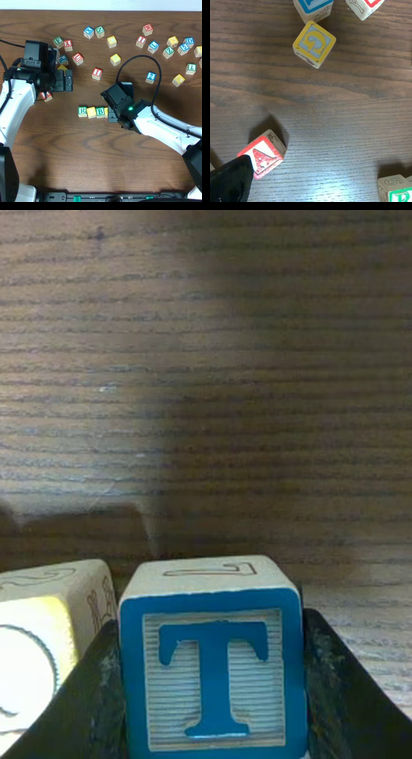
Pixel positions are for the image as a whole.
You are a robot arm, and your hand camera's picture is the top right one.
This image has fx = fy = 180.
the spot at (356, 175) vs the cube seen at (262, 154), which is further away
The spot at (356, 175).

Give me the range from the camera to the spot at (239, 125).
Around 19.9 centimeters.

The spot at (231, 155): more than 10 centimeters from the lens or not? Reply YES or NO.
YES.

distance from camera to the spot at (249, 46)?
Around 19.7 centimeters.

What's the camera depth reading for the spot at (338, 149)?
Around 20.2 centimeters.

